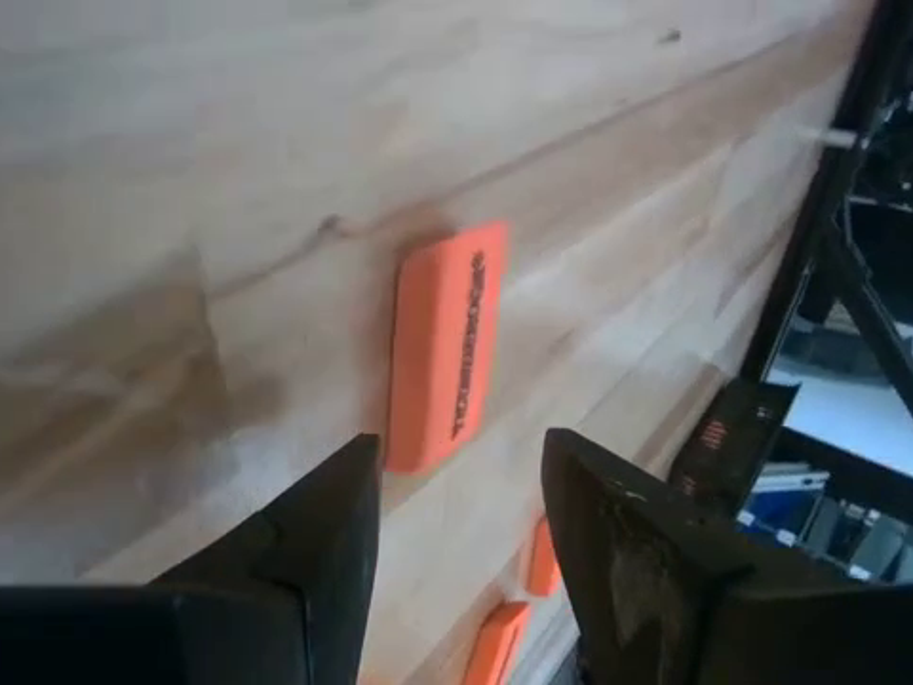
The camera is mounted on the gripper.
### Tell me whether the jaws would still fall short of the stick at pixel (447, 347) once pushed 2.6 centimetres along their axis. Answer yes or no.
no

